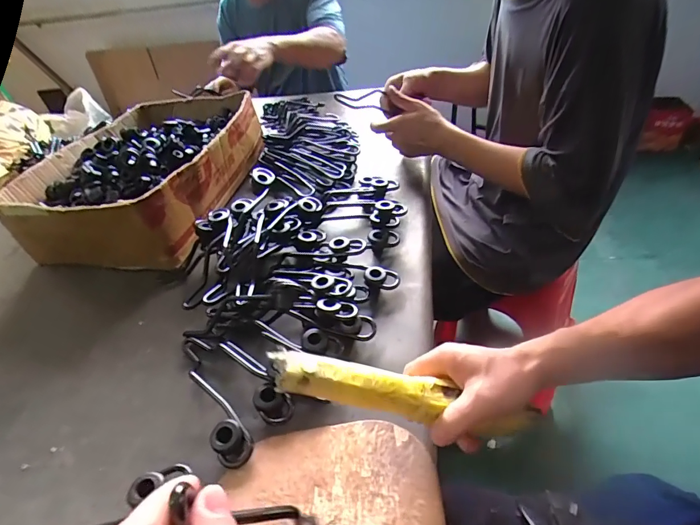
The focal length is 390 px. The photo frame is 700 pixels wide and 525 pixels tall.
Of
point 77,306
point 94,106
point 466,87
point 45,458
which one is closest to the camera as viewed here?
point 45,458

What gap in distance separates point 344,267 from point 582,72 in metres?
0.43

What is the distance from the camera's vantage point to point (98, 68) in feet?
6.73

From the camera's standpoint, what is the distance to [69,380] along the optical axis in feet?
1.72

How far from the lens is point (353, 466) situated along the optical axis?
1.254 feet

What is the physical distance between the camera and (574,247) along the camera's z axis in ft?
2.52

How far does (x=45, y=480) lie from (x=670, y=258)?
6.714ft

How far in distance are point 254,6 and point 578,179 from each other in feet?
3.41

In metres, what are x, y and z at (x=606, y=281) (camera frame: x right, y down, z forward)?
(1.064, 0.080, 1.566)

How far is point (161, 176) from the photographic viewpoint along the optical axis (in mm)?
727

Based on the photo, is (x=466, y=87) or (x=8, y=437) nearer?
(x=8, y=437)

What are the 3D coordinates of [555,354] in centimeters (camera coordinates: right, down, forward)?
(18.3, 8.2, 33.8)

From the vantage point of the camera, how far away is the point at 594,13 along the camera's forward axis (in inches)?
19.17

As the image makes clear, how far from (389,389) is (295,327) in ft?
0.74

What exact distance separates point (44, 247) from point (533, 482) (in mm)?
1208

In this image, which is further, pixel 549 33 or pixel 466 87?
pixel 466 87

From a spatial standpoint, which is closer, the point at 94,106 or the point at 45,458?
the point at 45,458

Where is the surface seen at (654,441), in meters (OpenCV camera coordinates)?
(0.799, 0.469, 0.983)

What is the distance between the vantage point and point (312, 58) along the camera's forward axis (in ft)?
3.44

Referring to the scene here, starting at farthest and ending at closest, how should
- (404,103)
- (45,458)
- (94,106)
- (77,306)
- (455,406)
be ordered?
(94,106) > (404,103) > (77,306) > (45,458) > (455,406)

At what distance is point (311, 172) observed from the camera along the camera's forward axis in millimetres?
762

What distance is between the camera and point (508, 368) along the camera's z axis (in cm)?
33.3

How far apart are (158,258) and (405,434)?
1.532ft
